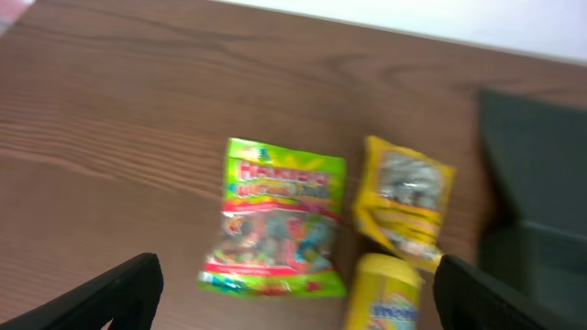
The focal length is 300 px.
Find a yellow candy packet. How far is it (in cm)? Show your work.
Location: (406, 181)
Edge pixels: (358, 195), (444, 212)
Apparent span = sqrt((444 - 358)**2 + (212 - 195)**2) = 88 px
True span ~ 9.2 cm
Distance from the camera = focal length * true span / apparent span = 300 * 9.2 / 88 = 31.4 cm
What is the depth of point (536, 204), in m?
0.28
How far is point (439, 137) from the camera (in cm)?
40.1
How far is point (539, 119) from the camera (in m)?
0.42
